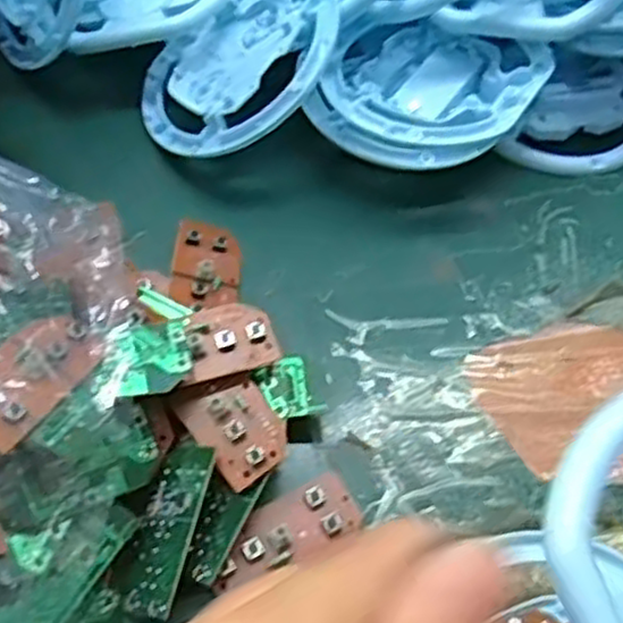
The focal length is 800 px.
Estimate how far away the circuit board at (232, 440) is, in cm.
29.2
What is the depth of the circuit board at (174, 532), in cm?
27.9
